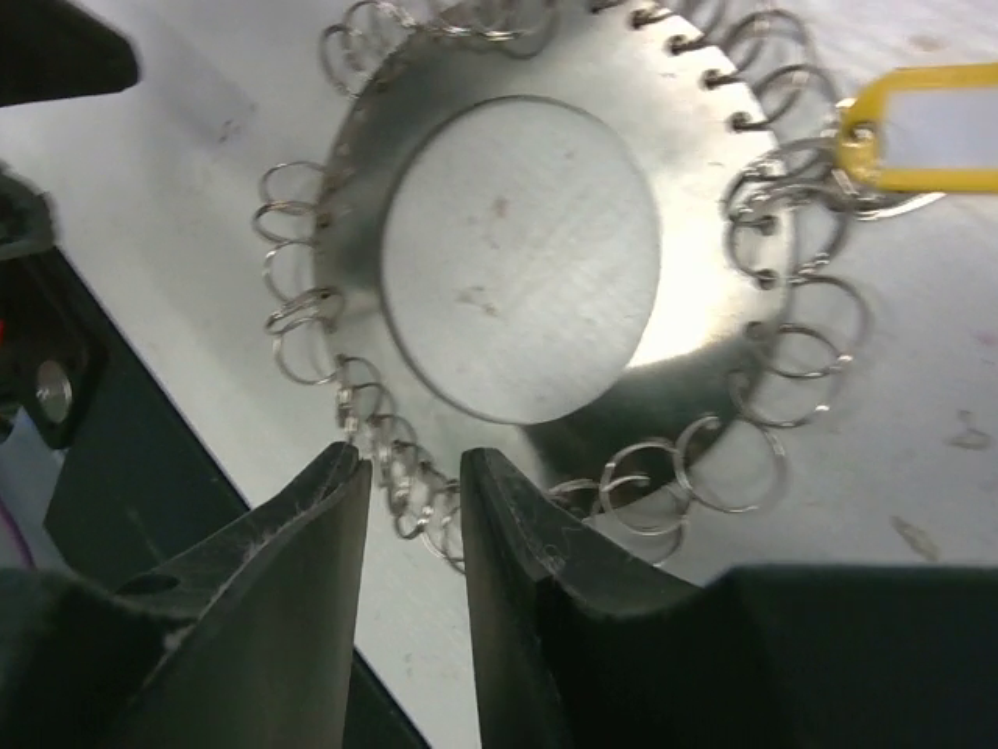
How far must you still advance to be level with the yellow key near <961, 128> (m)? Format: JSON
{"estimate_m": 0.032}
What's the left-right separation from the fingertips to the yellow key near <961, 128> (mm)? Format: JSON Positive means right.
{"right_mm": 102}
